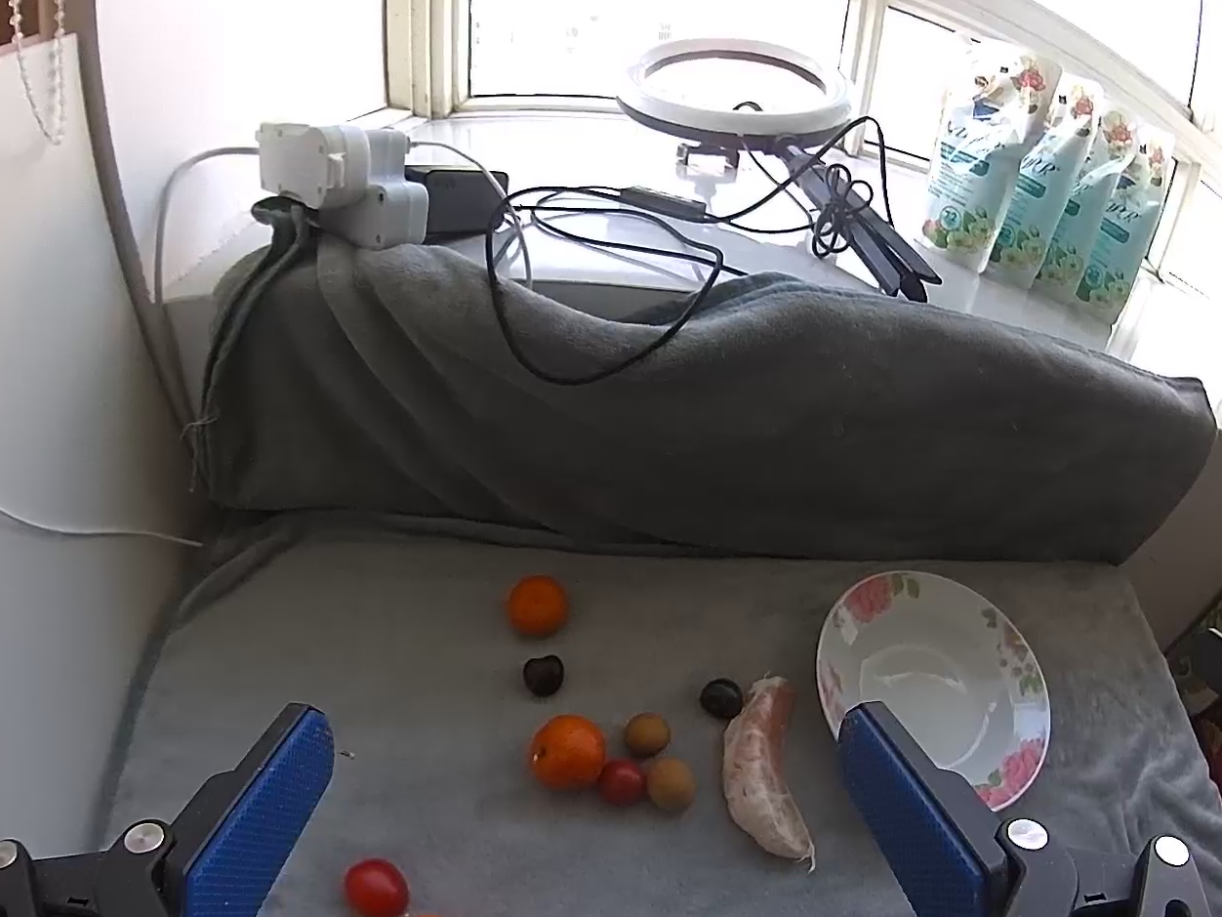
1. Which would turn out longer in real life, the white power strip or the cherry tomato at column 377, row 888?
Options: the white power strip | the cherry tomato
the white power strip
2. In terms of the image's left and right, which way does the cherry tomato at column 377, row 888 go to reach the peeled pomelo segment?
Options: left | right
right
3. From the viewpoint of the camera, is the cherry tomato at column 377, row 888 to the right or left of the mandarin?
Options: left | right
left
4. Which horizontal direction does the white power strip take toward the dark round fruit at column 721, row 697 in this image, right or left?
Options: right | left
right
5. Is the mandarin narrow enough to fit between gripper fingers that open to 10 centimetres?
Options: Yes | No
Yes
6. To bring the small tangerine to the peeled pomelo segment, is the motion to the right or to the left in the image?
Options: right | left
right
